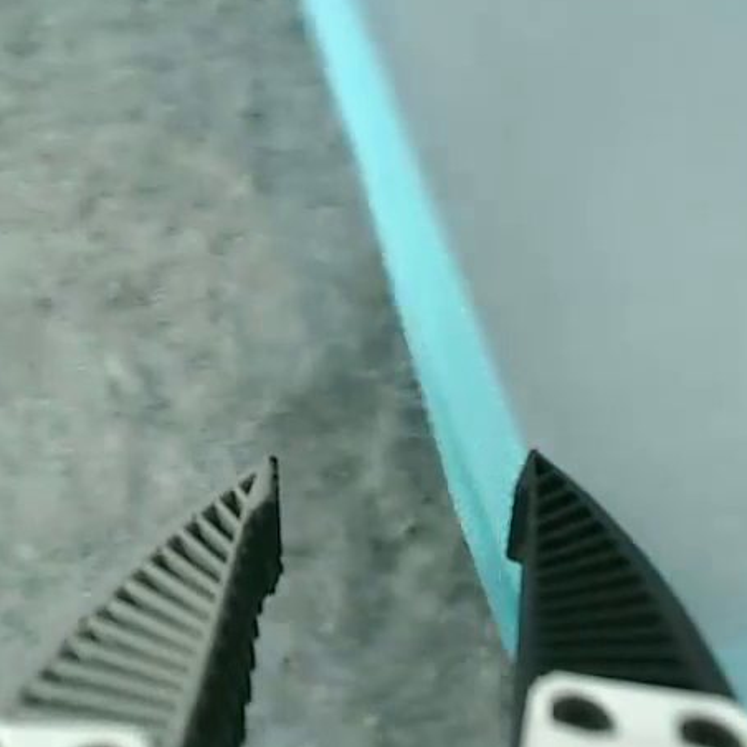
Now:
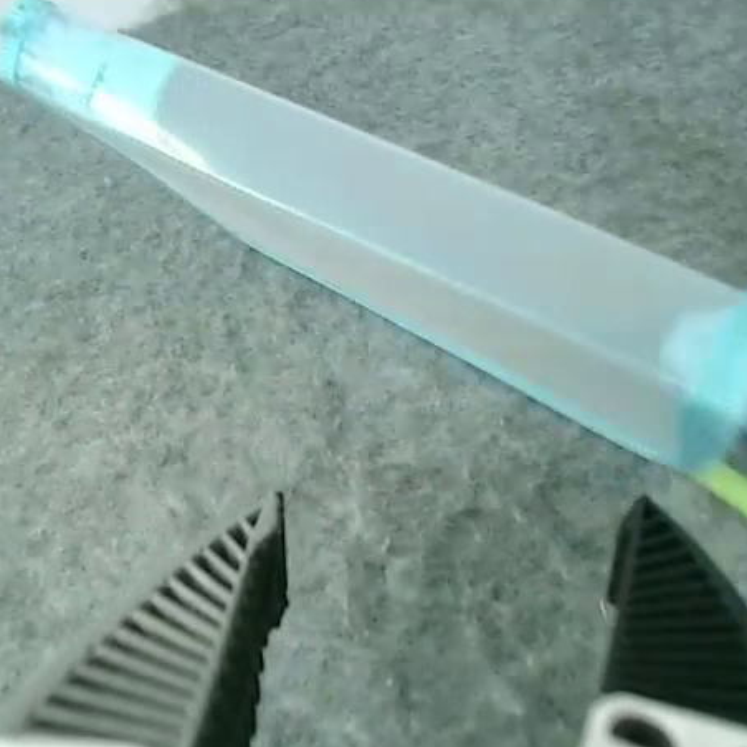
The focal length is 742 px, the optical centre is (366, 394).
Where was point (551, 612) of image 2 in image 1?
hidden
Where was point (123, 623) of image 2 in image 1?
on the gripper
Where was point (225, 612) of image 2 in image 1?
on the gripper
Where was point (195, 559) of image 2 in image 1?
on the gripper
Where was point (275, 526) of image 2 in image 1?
on the gripper
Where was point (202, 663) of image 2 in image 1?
on the gripper
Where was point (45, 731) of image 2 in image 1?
on the gripper
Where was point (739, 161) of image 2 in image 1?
out of view
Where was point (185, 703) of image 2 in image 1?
on the gripper
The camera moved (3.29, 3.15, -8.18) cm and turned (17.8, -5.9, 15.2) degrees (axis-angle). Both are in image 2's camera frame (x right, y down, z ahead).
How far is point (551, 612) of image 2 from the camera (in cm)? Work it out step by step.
In image 1: hidden, so can't triangulate
Depth ≈ 20.4 cm
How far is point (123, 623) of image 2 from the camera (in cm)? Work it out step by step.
In image 1: it moves with the camera, so can't triangulate
Depth ≈ 9.4 cm
